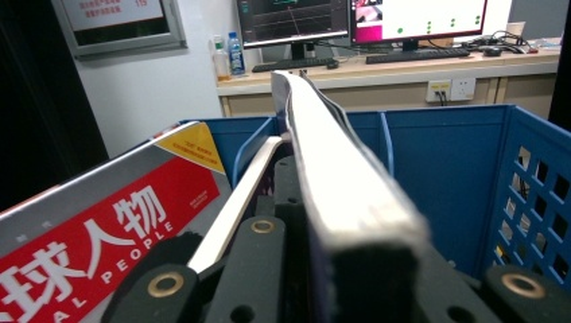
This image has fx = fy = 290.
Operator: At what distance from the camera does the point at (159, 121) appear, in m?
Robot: about 1.52 m
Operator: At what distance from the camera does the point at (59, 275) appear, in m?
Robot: about 0.15 m
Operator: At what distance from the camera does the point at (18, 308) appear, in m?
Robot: about 0.13 m
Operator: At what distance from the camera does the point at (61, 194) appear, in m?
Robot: about 0.15 m
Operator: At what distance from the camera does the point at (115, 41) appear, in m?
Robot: about 1.39 m
